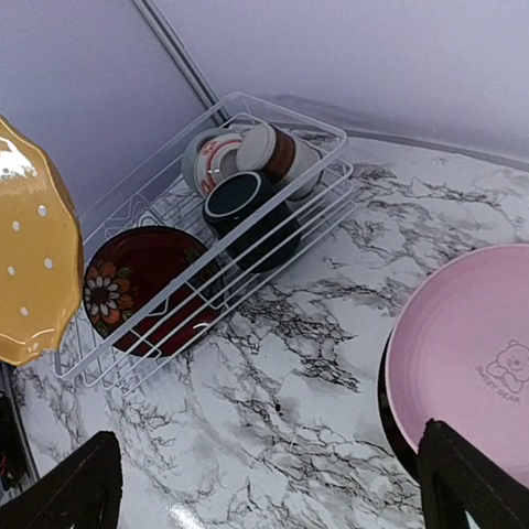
<question>If the dark red floral plate at pixel (131, 269) slid sideways at a constant speed, which way, left or right, would get it out of the photo sooner?</question>
<answer>Left.</answer>
<question>Would lifting the dark red floral plate at pixel (131, 269) straight up in the picture leave it on the left side of the image?</question>
<answer>Yes.</answer>
